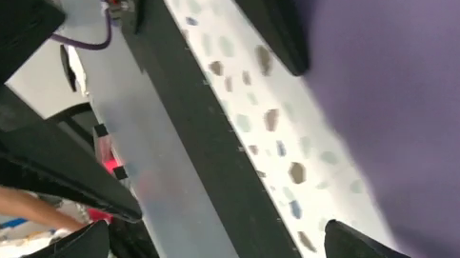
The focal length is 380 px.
Q: If the gripper were to line up with the lilac cloth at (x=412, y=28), would it shift left or right?
A: right
Q: how far forward must the claw go to be level with the lilac cloth
(in mm) Just the number.
A: 58
